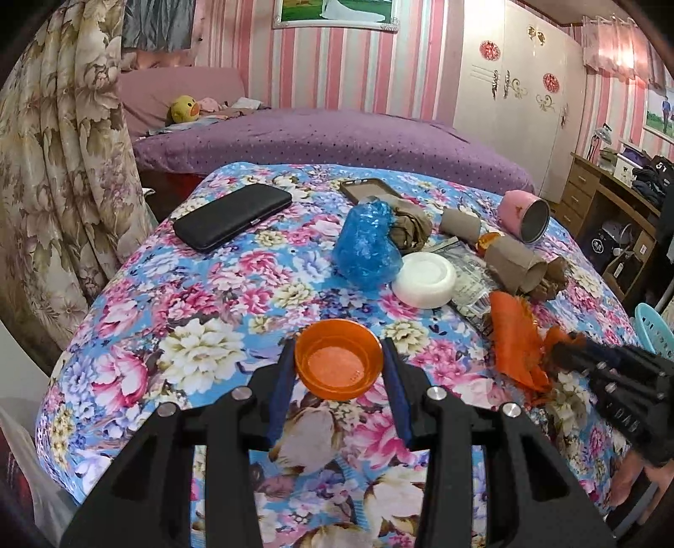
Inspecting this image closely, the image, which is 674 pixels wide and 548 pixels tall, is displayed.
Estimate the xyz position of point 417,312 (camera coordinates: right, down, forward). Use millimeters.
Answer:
(67, 30, 210)

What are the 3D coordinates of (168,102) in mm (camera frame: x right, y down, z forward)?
(-1207, -1245, 1242)

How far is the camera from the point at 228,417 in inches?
2.44

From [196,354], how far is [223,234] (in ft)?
0.485

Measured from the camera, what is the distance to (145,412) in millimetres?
117

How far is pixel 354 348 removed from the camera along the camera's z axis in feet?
0.387

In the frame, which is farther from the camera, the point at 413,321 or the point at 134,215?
the point at 134,215

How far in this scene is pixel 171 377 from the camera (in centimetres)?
14.2

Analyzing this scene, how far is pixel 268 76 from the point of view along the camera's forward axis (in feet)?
7.182

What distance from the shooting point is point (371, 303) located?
217mm

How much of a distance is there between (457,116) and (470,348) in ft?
7.926

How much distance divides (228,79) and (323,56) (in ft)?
3.384

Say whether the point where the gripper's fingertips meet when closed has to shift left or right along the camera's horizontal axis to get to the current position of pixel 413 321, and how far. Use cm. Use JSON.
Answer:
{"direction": "right", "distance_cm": 6.1}

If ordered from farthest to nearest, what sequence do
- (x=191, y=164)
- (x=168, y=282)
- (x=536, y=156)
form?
1. (x=536, y=156)
2. (x=191, y=164)
3. (x=168, y=282)

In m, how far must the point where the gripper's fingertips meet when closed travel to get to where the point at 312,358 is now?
0.021

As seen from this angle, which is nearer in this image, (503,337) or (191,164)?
(503,337)

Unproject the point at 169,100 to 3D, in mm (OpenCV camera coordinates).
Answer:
(-1210, -1269, 1253)

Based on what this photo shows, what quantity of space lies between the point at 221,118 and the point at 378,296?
1945mm

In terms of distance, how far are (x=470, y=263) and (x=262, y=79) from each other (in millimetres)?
3109

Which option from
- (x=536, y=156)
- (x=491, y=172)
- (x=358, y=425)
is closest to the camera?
(x=358, y=425)

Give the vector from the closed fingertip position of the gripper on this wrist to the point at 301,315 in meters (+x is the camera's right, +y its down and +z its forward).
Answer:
(-0.028, -0.005, 0.071)

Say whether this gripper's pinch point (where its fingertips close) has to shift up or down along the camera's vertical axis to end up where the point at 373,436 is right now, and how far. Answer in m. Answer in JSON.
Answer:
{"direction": "down", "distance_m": 0.057}

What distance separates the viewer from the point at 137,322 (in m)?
0.170

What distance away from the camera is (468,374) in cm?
16.4

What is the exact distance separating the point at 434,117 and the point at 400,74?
61.8 centimetres

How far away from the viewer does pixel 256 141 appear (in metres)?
0.909

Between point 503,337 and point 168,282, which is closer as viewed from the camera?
point 503,337
